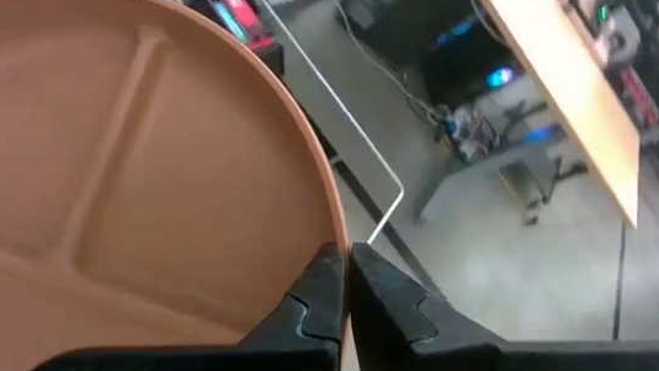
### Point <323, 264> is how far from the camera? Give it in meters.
Roughly 0.090 meters

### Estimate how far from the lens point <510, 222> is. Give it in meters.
Roughly 2.405 meters

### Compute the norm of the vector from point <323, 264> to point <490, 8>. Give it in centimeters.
Roughly 140.7 centimeters

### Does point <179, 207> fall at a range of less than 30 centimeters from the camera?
Yes

